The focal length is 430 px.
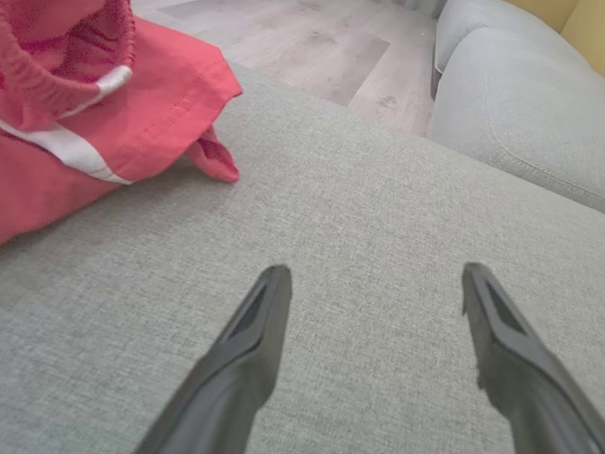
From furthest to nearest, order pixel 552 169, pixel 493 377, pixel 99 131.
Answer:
pixel 552 169, pixel 99 131, pixel 493 377

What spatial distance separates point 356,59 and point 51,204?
1787mm

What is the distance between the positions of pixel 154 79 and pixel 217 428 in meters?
0.187

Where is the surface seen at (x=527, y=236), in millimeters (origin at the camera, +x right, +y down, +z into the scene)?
(158, 6, 284)

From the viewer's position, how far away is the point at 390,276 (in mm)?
219

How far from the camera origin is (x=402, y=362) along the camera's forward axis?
0.180 m

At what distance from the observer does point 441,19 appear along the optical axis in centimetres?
221.0

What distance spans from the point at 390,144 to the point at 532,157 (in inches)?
12.46

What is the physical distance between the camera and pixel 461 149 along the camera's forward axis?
2.178 ft

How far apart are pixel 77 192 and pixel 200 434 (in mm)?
158

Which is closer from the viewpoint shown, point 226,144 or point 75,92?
point 75,92

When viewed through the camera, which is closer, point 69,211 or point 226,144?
point 69,211

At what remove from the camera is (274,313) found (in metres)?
0.091

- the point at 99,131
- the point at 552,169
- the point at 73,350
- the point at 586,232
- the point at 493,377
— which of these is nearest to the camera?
the point at 493,377

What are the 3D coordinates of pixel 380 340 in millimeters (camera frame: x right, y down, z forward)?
(34, 50, 186)

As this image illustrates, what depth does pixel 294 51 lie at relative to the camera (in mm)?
1643

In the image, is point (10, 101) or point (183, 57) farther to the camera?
point (183, 57)

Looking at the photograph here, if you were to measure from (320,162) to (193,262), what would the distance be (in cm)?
12.5

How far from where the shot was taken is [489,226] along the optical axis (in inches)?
11.04

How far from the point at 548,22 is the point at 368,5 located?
112.4 cm

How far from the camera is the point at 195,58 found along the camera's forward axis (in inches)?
8.84

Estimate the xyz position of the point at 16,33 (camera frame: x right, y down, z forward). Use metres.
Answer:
(-0.101, -0.069, 0.171)

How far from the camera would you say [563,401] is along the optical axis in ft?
0.203
